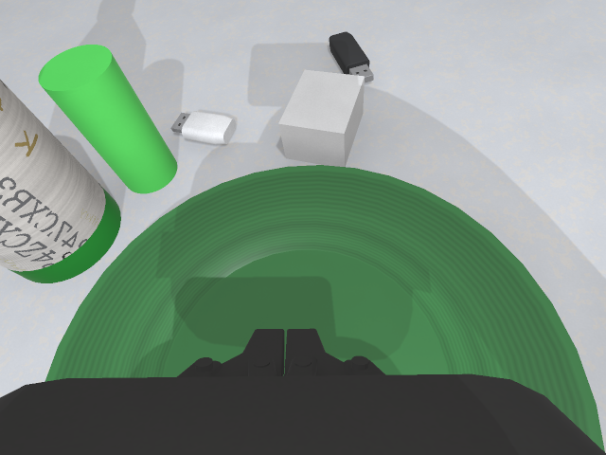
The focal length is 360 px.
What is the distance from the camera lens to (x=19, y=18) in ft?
1.081

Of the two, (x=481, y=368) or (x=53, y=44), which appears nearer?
(x=481, y=368)

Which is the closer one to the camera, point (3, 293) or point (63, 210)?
point (63, 210)

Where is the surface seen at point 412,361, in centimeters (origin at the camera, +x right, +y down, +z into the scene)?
(4.2, 5.2, 13.9)

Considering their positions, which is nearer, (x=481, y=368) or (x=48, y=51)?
(x=481, y=368)

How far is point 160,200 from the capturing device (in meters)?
0.200

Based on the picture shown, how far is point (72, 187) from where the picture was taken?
0.159 m

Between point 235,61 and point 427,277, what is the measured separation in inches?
8.08

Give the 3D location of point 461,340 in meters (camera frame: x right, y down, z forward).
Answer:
(0.061, 0.044, 0.138)

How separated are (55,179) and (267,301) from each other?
4.05 inches

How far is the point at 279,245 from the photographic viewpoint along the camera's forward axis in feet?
0.560

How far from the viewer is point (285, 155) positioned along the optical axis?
204 millimetres

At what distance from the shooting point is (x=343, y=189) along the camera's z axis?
0.174m

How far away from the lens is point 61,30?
1.016ft

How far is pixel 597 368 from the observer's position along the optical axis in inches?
5.31

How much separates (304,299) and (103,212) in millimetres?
110

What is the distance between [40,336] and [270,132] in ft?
0.517
